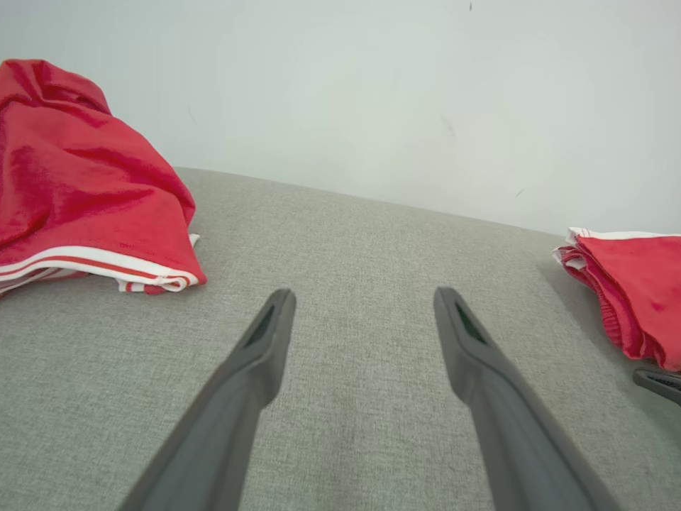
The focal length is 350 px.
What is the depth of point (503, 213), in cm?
65.2
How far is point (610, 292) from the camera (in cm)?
25.9
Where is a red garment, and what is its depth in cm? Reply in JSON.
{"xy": [45, 197], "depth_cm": 22.4}
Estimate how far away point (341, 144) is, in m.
0.600
